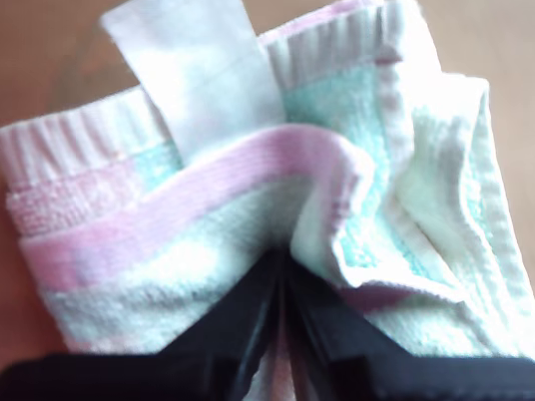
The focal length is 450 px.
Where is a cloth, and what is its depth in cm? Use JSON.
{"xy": [354, 67], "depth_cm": 10.5}
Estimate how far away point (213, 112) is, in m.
0.109
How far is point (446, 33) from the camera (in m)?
0.125
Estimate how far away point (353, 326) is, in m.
0.087
